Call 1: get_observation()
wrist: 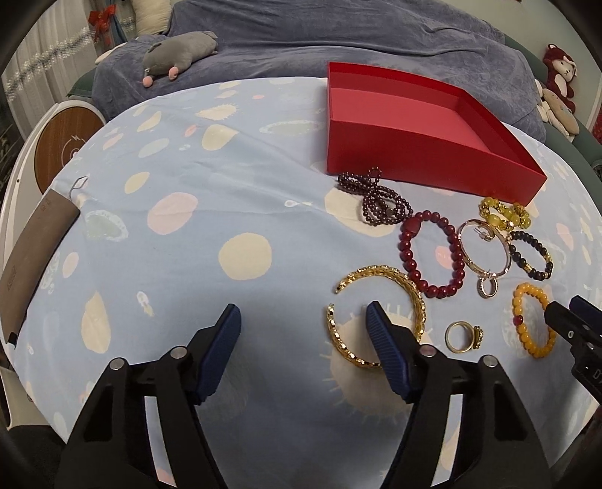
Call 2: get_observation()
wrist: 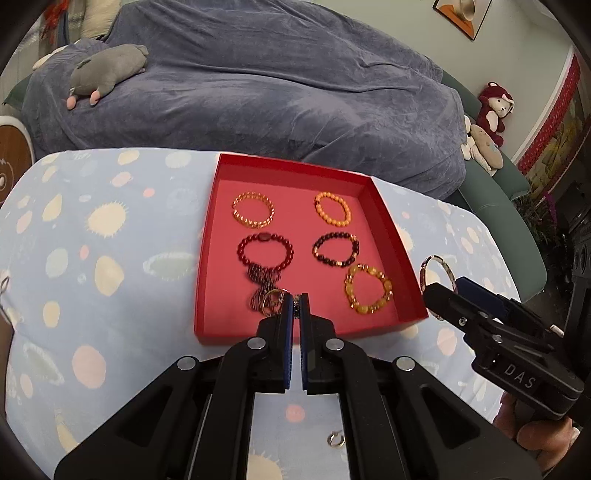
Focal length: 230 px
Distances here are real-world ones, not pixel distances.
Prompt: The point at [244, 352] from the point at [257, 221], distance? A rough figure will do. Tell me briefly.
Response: It's about 23 cm.

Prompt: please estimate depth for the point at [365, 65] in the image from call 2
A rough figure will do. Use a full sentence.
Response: The point at [365, 65] in the image from call 2 sits about 93 cm away.

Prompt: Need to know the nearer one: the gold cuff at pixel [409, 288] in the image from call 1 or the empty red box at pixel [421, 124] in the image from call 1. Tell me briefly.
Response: The gold cuff, I think.

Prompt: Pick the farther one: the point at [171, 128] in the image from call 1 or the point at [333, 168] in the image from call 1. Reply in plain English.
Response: The point at [171, 128] in the image from call 1, by depth.

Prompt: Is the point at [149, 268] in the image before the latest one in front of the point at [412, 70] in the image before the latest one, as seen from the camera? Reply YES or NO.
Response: YES.

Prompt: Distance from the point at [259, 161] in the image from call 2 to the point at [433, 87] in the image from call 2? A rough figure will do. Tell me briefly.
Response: It's about 136 cm.

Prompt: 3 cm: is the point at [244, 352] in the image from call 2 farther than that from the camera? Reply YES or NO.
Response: YES.

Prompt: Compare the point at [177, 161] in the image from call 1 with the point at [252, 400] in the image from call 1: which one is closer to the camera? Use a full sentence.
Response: The nearer one is the point at [252, 400] in the image from call 1.

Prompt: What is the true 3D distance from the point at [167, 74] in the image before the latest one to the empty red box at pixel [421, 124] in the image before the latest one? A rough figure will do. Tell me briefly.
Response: Just about 99 cm.

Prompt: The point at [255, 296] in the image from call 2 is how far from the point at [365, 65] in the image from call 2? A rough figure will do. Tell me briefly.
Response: ~129 cm

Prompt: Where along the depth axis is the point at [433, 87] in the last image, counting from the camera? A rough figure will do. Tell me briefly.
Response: Its depth is about 95 cm.

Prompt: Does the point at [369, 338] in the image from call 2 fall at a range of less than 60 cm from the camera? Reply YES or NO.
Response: YES.

